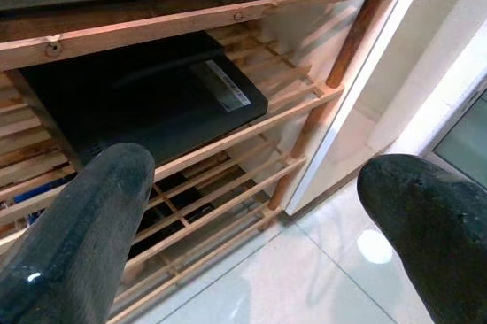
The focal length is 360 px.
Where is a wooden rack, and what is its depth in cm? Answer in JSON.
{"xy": [216, 13], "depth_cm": 30.2}
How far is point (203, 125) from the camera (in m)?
0.43
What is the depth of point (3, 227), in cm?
35.5
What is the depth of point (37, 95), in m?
0.41
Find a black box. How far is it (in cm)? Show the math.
Position in the image: (146, 96)
Endpoints: (55, 125), (252, 83)
Span in the image = √((252 - 55)² + (125 - 83)²) = 201 px
Actual span ≈ 25.5 cm
Depth = focal length × actual span / span in the image = 360 × 25.5 / 201 = 45.7 cm
